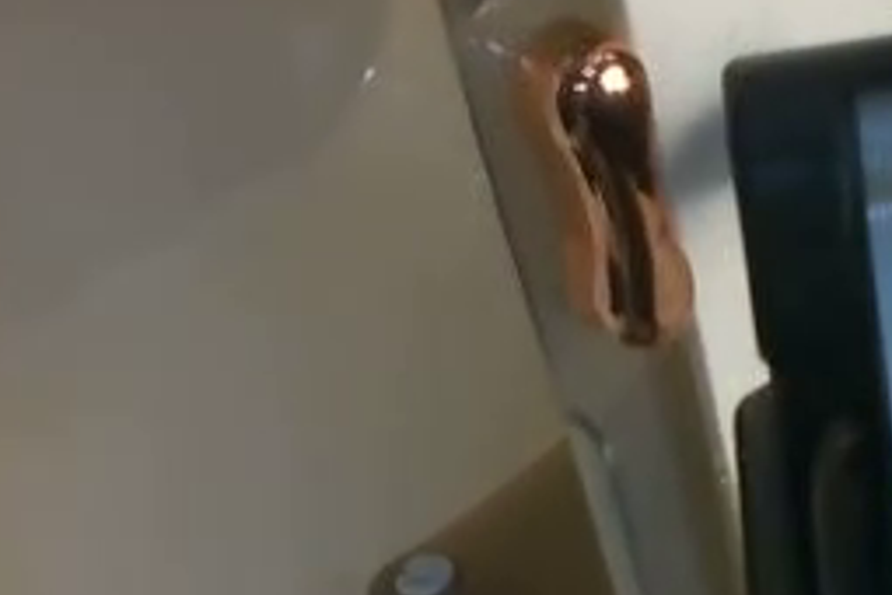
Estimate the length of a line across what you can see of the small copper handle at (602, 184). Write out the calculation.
Physical size ≈ 1.3 cm
Opposite edges: (554, 197), (659, 171)
Size in the image = √((659 - 554)² + (197 - 171)²) = 108 px
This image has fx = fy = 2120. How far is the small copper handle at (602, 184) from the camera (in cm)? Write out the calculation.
Depth = focal length · physical size / size in the image = 2120 · 1.3 / 108 = 25.5 cm
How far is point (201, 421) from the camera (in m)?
0.50
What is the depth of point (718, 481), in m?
0.29
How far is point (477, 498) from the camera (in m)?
0.45
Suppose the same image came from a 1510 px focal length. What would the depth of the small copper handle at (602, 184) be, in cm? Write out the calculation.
Depth = focal length · physical size / size in the image = 1510 · 1.3 / 108 = 18.2 cm
